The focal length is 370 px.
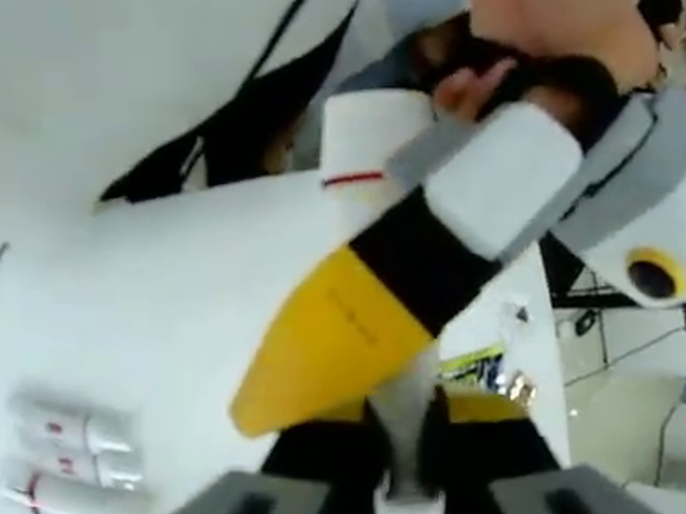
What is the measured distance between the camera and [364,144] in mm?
110

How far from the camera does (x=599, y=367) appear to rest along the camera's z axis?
165.9cm

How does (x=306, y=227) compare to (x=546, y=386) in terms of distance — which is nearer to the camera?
(x=306, y=227)

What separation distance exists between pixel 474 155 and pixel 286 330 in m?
0.05

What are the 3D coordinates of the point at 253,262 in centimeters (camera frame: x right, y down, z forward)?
(-7.6, 0.5, 30.5)

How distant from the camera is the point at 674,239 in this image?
8.1 centimetres

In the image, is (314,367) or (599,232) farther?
(599,232)

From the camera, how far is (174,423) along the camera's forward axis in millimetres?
268

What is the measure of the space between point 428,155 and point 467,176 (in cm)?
3.3

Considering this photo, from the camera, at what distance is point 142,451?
25.3 centimetres

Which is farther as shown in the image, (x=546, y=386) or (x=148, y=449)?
(x=546, y=386)

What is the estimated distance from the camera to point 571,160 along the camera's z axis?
0.216 ft

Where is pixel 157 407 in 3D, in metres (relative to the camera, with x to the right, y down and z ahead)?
(-0.161, 0.127, 0.264)

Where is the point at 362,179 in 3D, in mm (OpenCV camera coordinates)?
(5, -22, 106)

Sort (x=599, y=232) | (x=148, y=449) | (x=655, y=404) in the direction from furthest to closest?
1. (x=655, y=404)
2. (x=148, y=449)
3. (x=599, y=232)

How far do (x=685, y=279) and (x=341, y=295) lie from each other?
117 mm

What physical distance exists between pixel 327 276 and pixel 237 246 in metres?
0.24

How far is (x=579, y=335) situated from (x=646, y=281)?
1852mm

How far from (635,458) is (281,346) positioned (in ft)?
10.85

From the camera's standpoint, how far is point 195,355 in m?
0.28

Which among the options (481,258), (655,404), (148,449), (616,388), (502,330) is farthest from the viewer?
(655,404)

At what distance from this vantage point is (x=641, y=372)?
4.761 ft

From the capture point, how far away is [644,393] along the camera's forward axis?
1927 millimetres
